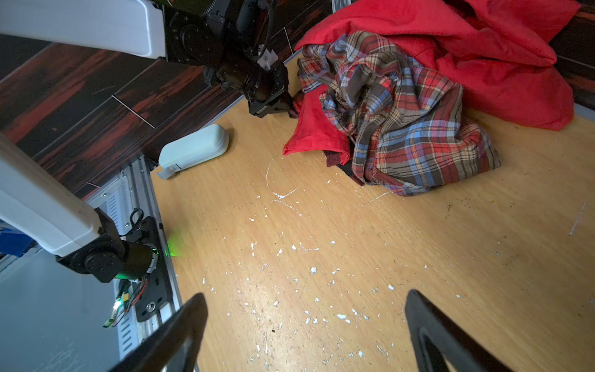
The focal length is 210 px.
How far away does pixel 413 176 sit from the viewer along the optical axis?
296 millimetres

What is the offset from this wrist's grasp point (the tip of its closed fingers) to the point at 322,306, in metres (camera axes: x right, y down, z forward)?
(0.034, 0.121, 0.214)

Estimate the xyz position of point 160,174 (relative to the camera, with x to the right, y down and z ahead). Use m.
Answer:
(-0.338, -0.016, 0.505)

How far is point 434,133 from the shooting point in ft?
0.932

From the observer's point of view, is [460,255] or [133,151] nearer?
[460,255]

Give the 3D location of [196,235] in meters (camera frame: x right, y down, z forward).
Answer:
(-0.214, 0.104, 0.431)

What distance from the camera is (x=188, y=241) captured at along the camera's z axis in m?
0.432

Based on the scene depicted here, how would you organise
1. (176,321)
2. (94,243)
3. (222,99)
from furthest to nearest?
(222,99) > (94,243) > (176,321)

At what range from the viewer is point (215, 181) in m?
0.475

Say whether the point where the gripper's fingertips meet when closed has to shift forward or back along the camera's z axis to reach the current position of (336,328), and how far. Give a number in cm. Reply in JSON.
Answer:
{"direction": "forward", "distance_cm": 19.7}

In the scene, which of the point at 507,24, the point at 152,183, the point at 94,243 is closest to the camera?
the point at 507,24

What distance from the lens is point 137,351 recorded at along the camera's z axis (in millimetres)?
60

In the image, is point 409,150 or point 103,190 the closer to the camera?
point 409,150

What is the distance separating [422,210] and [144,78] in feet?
2.093

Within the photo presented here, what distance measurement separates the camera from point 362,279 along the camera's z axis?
12.05 inches

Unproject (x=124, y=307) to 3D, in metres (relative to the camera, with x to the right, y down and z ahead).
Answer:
(-0.324, 0.216, 0.382)

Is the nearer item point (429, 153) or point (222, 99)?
point (429, 153)

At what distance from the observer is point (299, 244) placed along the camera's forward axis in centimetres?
35.7

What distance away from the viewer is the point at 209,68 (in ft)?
1.051

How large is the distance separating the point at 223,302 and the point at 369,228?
10.77 inches

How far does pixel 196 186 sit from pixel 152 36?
303 mm

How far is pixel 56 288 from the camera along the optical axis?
18.79 inches

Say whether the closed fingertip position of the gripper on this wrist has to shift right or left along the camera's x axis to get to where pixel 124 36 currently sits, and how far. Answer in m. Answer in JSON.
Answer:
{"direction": "left", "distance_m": 0.197}

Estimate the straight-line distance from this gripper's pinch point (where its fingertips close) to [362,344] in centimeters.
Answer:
25.0

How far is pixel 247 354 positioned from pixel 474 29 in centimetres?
53.8

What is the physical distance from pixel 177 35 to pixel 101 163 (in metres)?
0.477

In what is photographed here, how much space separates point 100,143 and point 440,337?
714mm
